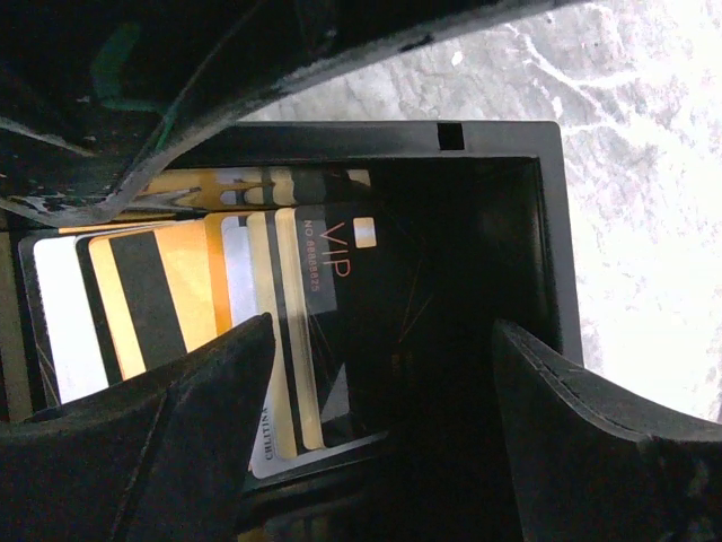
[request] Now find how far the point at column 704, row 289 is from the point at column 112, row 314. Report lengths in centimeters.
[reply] 29.7 centimeters
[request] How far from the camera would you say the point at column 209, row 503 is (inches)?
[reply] 4.1 inches
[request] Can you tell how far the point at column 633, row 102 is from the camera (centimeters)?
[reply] 22.7 centimeters
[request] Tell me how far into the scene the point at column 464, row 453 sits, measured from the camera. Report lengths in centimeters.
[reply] 17.5 centimeters
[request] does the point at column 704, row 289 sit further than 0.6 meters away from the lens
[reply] no
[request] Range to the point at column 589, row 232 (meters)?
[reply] 0.233 meters
